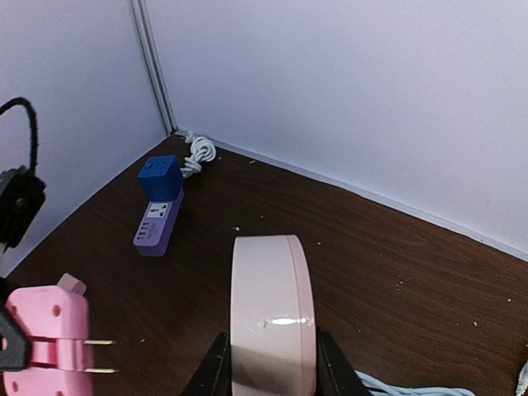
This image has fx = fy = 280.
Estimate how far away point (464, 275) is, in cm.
35.8
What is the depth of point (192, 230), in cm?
47.5
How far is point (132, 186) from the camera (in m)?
0.580
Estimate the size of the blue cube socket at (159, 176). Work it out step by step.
True span: about 8.1 cm
Edge pixels: (158, 156), (162, 201)
Apparent span = sqrt((162 - 158)^2 + (201 - 156)^2) = 45 px
